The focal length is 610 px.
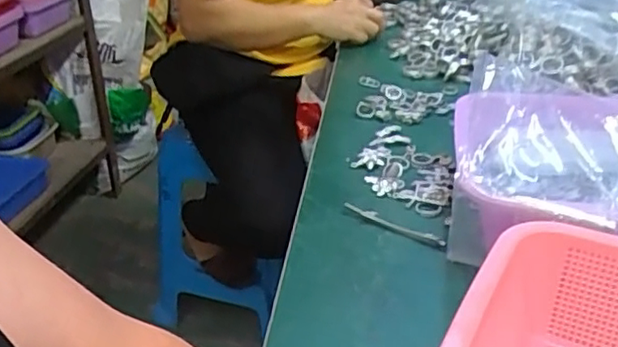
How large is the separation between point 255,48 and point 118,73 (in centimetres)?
85.4

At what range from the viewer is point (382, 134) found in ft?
2.315

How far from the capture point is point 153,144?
6.849 ft

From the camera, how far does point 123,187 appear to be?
2072mm

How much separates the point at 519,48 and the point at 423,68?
173mm

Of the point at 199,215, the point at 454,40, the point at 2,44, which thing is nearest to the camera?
the point at 454,40

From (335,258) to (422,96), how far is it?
0.347 metres

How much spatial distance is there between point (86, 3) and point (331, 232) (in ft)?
4.515

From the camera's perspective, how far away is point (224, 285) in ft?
4.365

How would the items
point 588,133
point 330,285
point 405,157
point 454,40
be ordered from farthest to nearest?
point 454,40 → point 405,157 → point 588,133 → point 330,285

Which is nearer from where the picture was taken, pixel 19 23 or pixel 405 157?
pixel 405 157

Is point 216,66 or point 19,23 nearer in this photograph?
point 216,66

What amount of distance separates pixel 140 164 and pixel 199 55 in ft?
3.787

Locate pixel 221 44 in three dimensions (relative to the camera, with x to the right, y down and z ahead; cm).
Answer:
(-14.0, -20.4, 97.7)

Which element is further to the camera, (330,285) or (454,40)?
(454,40)

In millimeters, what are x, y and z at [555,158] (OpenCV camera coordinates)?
(170, -10, 424)

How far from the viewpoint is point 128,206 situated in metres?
2.057

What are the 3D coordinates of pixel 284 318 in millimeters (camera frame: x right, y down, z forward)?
(-18, 106, 451)

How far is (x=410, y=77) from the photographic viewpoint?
2.867 feet

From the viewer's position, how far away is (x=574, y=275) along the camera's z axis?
15.92 inches

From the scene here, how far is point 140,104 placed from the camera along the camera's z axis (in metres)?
1.910

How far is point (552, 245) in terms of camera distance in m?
0.401

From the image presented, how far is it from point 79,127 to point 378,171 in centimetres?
144.3
